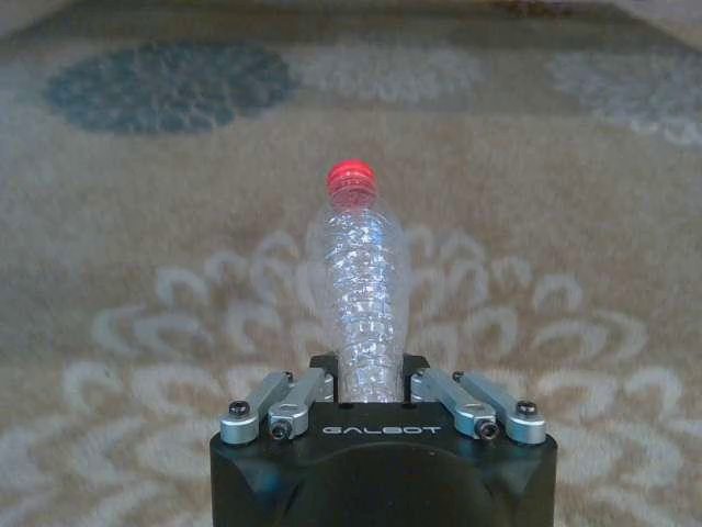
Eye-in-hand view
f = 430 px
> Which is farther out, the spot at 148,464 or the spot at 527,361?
The spot at 527,361
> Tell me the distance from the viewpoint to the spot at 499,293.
Roughly 35.3 cm
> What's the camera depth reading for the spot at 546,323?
Roughly 33.2 cm
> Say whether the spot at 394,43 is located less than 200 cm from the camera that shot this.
Yes
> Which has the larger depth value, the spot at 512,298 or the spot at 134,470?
The spot at 512,298
